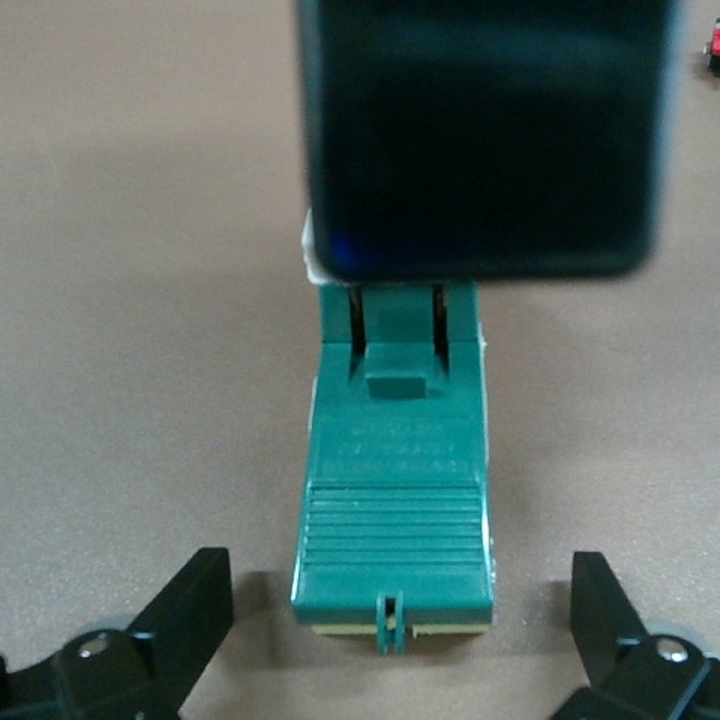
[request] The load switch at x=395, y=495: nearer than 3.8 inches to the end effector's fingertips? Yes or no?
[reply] Yes.
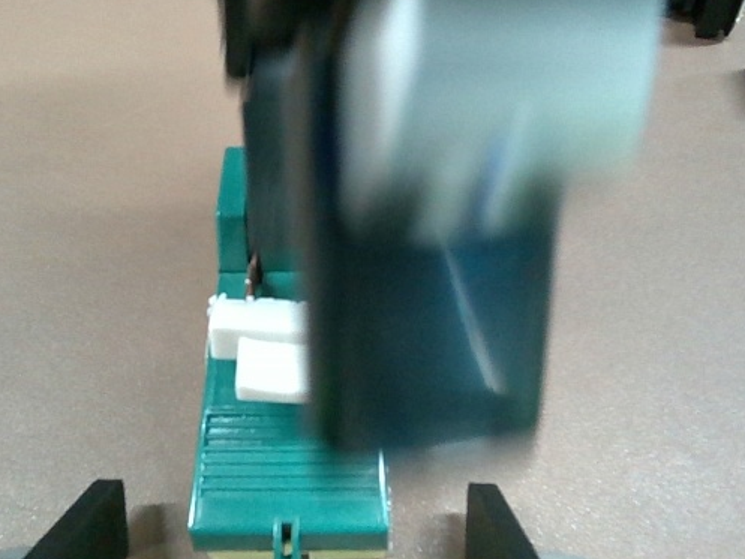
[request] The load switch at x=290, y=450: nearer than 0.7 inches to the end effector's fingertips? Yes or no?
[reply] No.
